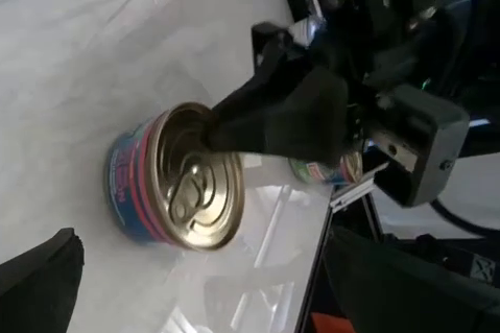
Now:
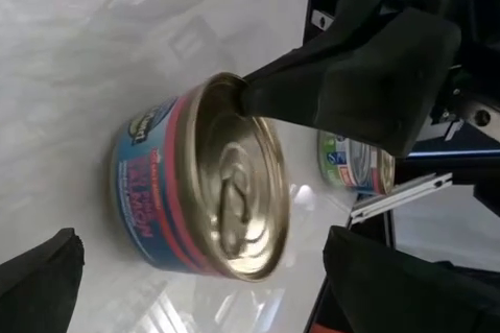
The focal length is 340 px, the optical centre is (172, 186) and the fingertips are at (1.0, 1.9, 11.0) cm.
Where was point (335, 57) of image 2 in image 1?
[271, 104]
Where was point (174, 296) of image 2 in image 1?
[188, 311]
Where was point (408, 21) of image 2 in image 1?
[314, 78]
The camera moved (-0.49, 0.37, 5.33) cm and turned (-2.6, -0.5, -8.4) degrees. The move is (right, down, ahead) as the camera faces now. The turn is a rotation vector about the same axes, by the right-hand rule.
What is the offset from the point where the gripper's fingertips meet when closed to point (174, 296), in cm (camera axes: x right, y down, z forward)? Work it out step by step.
Same point in image 1: (188, 311)
Lens distortion: small
With the camera's turn undone = (188, 311) rotated by (2.6, 0.5, 8.4) degrees = (174, 295)
Disparity in y = 295 − 296 = -1 px, too small to triangulate
Depth ≈ 18.6 cm
Right of the camera = (x − centre x) × depth ÷ focal length = (174 − 172) × 18.6 ÷ 340 = 0.1 cm
Down from the camera = (y − centre y) × depth ÷ focal length = (296 − 186) × 18.6 ÷ 340 = 6.0 cm
From the fingertips = (right, down, depth) − fingertips = (0.1, 6.0, 18.6) − (1.0, 1.9, 11.0) = (-0.9, 4.1, 7.6) cm
If I closed now, would that point be between the fingertips? no
